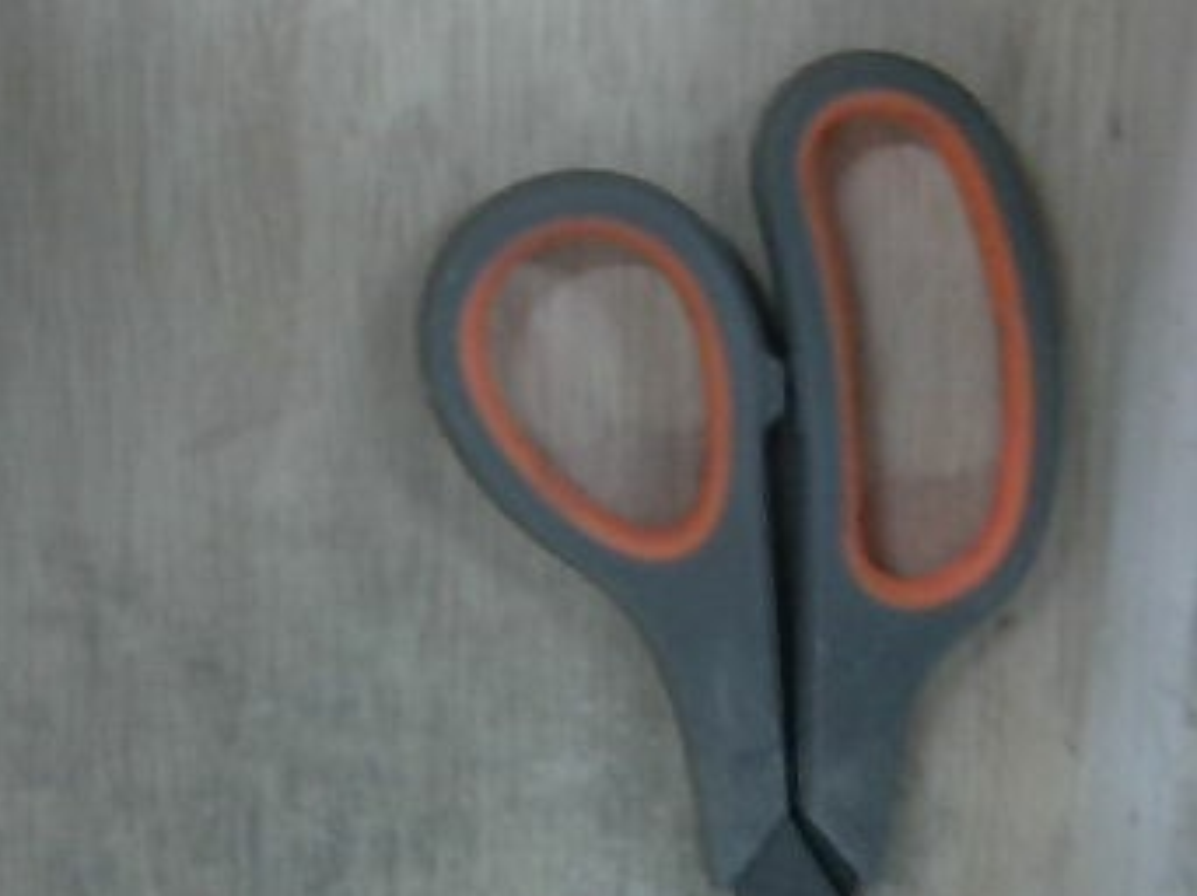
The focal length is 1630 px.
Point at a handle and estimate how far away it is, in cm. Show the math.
Pixel: (876, 621)
Edges: (796, 469), (1055, 451)
Size in the image = sqrt((1055 - 796)^2 + (469 - 451)^2) = 260 px
Physical size ≈ 3.3 cm
Depth = focal length * physical size / size in the image = 1630 * 3.3 / 260 = 20.7 cm
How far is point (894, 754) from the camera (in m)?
0.210
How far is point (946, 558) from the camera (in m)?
0.212
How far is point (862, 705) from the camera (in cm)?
20.7
